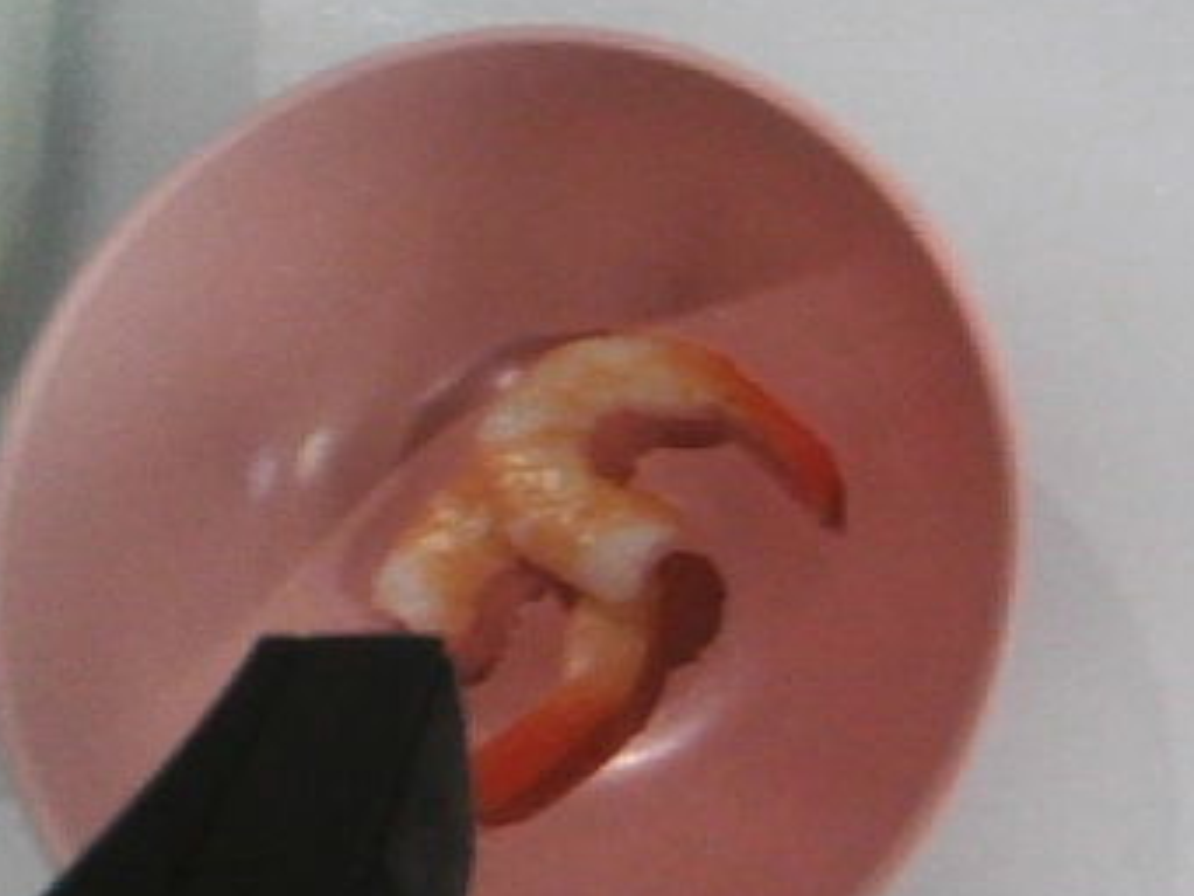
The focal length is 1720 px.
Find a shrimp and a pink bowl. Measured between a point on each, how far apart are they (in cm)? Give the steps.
Shrimp: pixel (551, 505), depth ≈ 25.6 cm
Pink bowl: pixel (456, 197), depth ≈ 25.2 cm
Offset across the image ≈ 4.8 cm
Depth offset = 25.6 - 25.2 = 0.4 cm
Total distance = √(offset across the image² + depth offset²) = √(4.8² + 0.4²) = 4.8 cm
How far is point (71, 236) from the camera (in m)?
0.291
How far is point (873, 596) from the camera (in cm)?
25.2
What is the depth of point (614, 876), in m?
0.243
